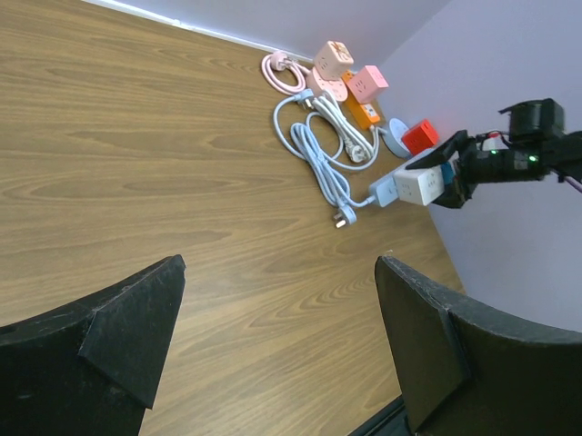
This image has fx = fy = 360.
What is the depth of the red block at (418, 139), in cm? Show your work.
Real size ~ 7.3 cm
Endpoints: (408, 147), (433, 129)
Size in the image = sqrt((433 - 408)**2 + (147 - 129)**2) = 31 px
Depth = focal length * real size / size in the image = 360 * 7.3 / 31 = 84.8 cm
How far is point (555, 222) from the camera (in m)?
0.71
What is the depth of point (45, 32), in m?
0.46
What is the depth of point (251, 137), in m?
0.61
